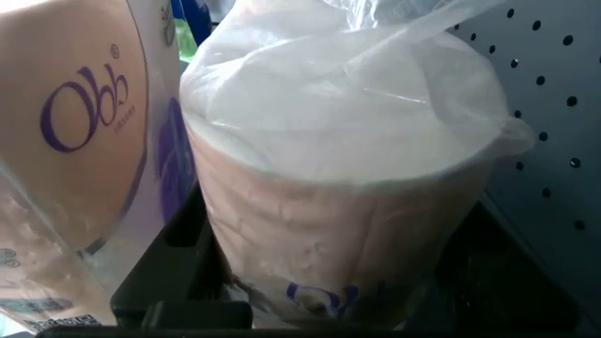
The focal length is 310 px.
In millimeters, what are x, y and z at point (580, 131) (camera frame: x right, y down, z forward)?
(156, -21, 169)

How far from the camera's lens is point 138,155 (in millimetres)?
123

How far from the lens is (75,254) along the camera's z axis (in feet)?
0.349

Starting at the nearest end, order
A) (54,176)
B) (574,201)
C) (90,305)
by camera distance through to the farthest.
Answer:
(54,176) < (90,305) < (574,201)

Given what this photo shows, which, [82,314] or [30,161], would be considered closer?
[30,161]

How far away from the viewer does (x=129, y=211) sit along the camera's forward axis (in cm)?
12.3

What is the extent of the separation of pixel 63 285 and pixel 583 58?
26.8 cm

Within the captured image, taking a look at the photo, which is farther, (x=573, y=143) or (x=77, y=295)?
(x=573, y=143)

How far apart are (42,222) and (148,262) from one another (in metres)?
0.043

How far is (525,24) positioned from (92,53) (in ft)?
0.817

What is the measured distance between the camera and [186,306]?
6.5cm

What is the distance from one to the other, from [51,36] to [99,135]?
3.2 centimetres

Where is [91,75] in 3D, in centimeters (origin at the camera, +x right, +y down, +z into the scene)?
(-6.4, -3.0, 9.7)

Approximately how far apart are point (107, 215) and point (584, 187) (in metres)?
0.232

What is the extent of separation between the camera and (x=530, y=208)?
196 millimetres

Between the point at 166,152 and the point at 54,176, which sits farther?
the point at 166,152

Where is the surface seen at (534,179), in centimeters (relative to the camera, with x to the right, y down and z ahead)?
(15.0, 0.6, 19.5)

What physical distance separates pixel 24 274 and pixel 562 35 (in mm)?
282

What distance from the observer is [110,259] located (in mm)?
119

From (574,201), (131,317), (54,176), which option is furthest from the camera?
(574,201)

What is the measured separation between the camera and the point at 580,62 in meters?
0.170

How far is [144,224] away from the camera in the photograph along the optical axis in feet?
0.438

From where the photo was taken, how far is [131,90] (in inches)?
4.60
